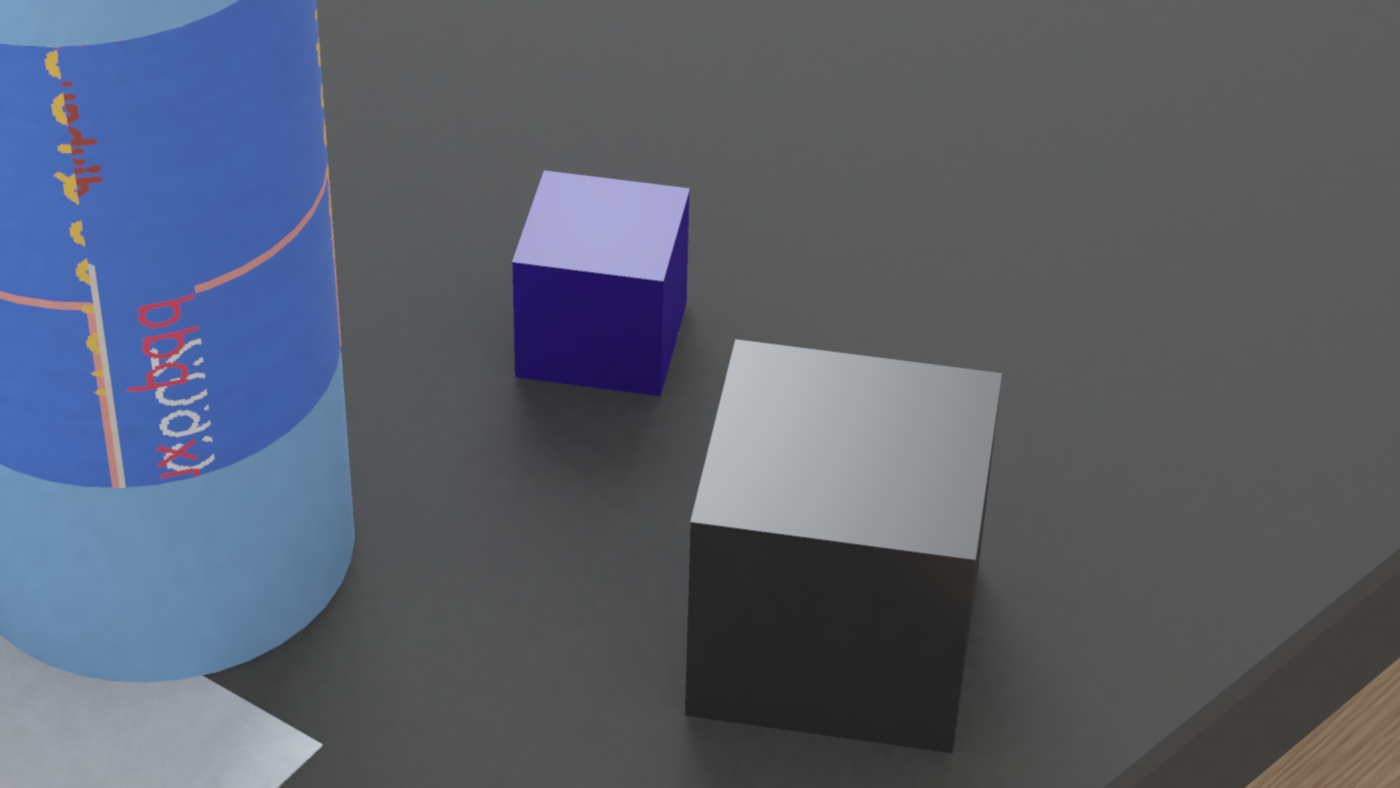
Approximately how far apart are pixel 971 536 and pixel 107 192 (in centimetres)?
12.7

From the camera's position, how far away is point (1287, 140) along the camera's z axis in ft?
1.829

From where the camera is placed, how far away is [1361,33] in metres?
0.584

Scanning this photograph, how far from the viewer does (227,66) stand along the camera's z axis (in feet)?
1.261

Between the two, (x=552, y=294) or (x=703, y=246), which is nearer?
(x=552, y=294)

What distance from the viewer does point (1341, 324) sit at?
1.699ft

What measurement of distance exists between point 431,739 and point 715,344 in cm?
10.0

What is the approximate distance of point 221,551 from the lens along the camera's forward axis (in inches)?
17.13

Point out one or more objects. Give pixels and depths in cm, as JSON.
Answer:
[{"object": "block", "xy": [600, 283], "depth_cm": 48.6}]

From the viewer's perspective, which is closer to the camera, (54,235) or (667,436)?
(54,235)

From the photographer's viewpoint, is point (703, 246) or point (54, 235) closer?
point (54, 235)

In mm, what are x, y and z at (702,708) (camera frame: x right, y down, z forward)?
(0, 47, 444)

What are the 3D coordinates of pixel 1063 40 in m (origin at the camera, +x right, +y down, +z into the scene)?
(0.070, -0.068, 0.580)

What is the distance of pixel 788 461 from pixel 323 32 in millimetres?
187

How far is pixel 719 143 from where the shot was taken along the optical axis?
553 millimetres

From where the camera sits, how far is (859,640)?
429 mm

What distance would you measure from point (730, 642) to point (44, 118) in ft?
0.410

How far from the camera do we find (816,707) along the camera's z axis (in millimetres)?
440
